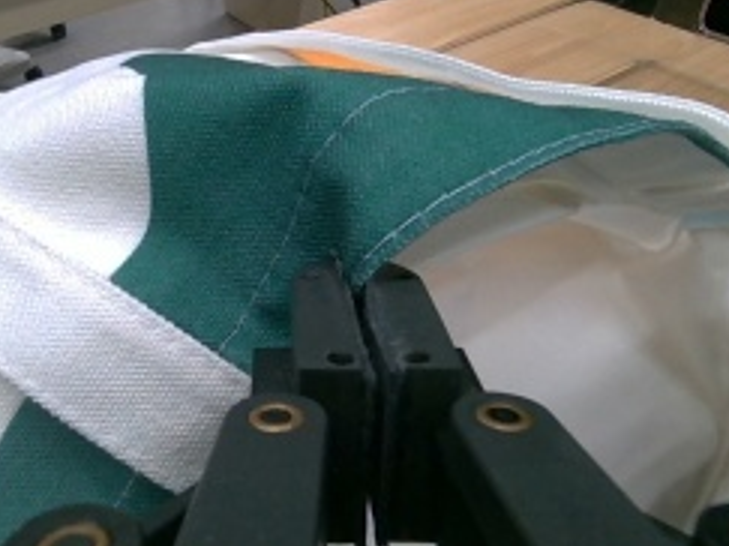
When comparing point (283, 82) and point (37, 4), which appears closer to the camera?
point (283, 82)

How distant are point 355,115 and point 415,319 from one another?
62mm

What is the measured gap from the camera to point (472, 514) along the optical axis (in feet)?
0.218

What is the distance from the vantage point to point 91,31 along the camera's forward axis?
2069mm

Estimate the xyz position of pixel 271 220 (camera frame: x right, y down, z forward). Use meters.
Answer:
(-0.019, -0.011, 0.131)

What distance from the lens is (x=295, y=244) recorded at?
128mm

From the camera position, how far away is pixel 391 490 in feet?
0.268

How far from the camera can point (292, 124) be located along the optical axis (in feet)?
0.455

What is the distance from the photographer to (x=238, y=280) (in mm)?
126

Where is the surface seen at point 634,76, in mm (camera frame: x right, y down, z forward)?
(212, -156, 546)

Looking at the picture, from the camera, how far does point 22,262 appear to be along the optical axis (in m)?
0.104

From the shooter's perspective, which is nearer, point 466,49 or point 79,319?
point 79,319

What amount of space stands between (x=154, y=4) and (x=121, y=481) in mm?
2466

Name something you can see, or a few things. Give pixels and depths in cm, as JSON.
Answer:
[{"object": "green panel", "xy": [367, 169], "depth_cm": 12.5}]

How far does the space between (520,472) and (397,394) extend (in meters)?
0.019

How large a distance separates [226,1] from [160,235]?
2250mm

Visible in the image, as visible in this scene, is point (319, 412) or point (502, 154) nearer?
point (319, 412)

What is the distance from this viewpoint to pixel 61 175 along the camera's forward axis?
14.1 cm
